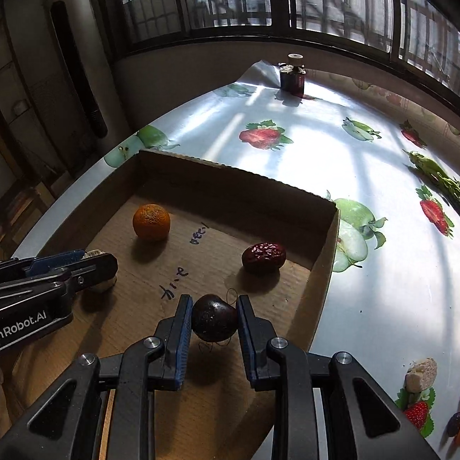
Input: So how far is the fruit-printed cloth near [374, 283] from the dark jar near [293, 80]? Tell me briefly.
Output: Approximately 43.6cm.
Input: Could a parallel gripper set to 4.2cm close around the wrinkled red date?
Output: yep
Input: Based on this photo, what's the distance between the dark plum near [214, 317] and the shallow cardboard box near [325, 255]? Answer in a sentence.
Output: The distance is about 8.6cm.
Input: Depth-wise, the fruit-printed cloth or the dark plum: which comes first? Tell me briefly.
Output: Should be the dark plum.
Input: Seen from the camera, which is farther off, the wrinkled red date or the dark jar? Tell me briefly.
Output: The dark jar, I'd say.
